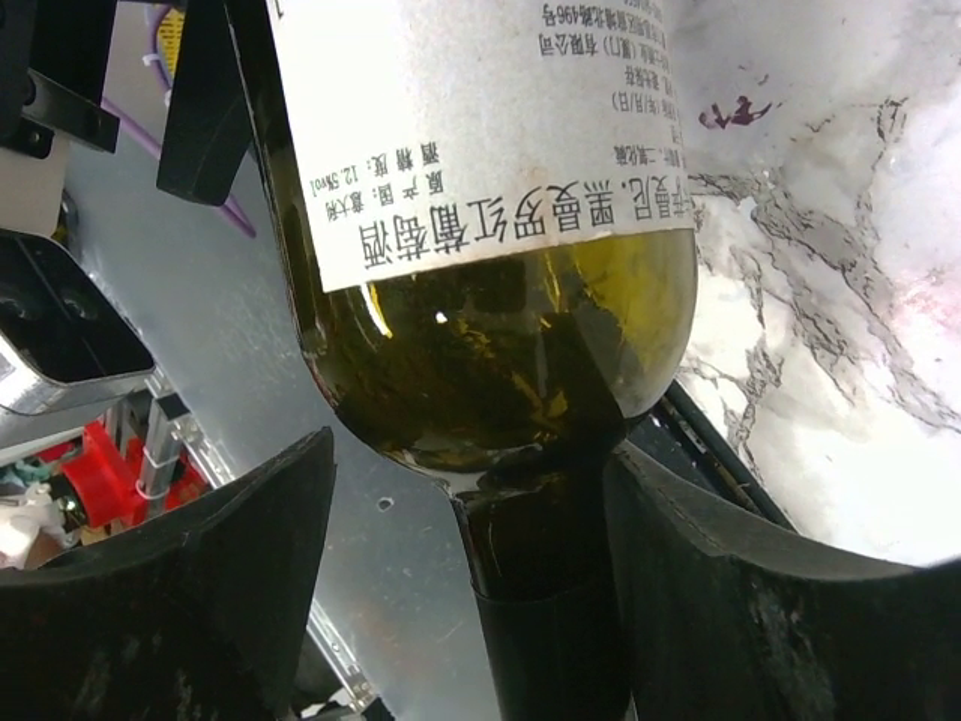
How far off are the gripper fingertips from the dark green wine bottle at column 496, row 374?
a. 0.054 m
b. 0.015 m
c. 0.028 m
a
